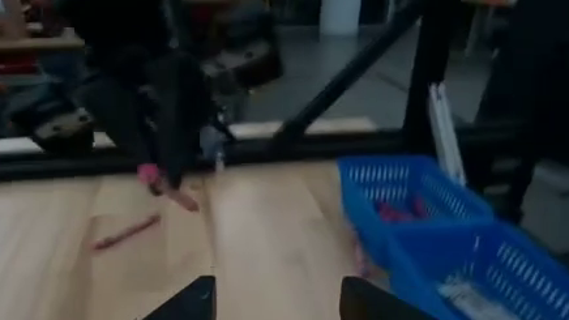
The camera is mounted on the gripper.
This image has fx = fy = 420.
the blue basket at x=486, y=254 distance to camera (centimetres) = 38
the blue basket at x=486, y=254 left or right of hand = right
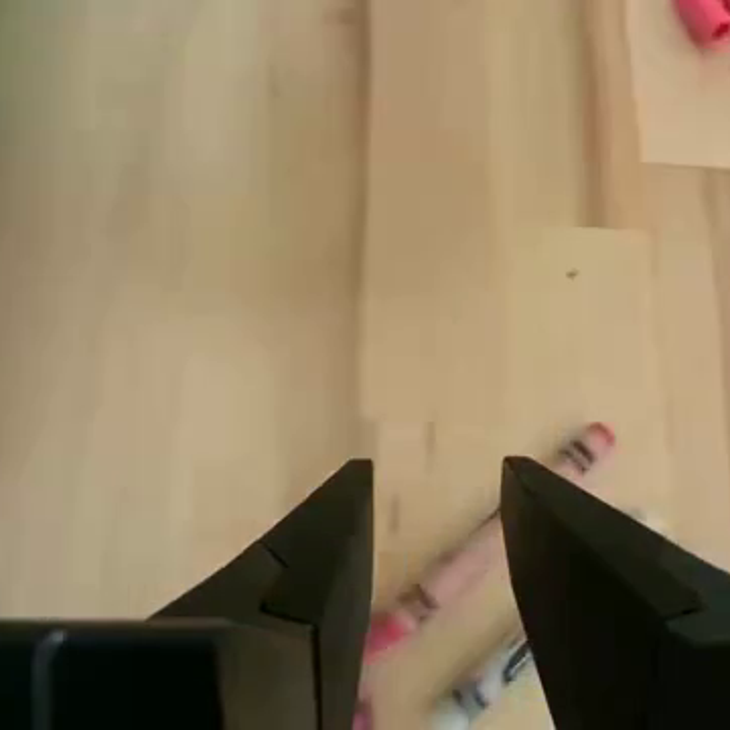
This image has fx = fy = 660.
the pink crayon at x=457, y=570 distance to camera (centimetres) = 18
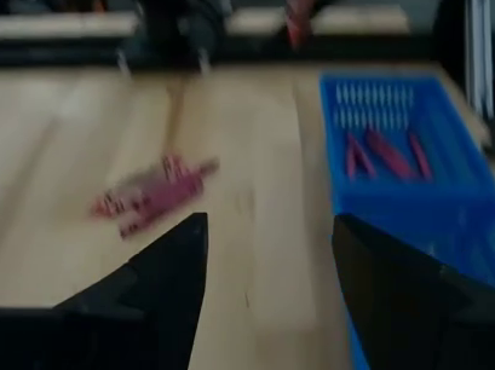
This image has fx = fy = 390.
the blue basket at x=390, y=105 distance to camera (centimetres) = 39
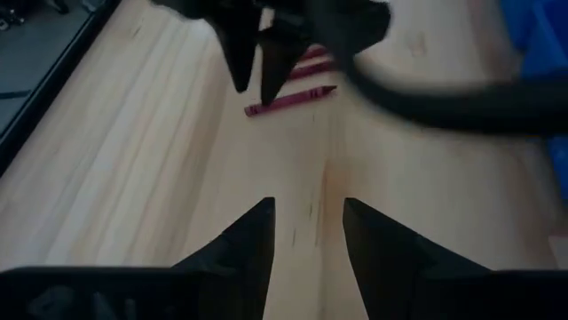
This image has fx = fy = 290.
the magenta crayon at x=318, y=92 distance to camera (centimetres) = 28
